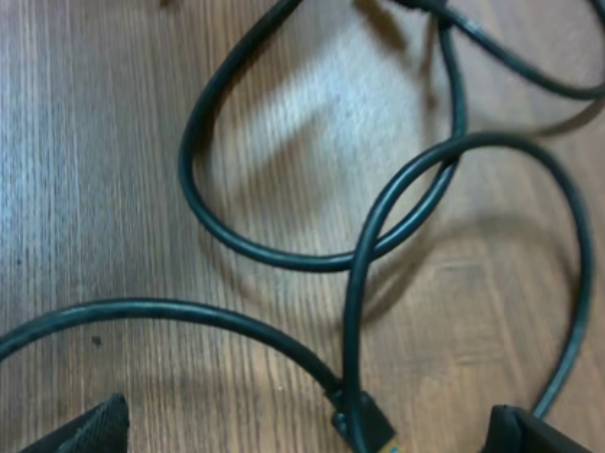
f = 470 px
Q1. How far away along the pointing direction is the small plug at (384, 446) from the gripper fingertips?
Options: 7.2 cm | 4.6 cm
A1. 4.6 cm

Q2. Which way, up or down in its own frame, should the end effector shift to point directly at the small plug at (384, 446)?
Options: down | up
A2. down

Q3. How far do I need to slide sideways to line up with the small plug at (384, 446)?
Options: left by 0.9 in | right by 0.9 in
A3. right by 0.9 in

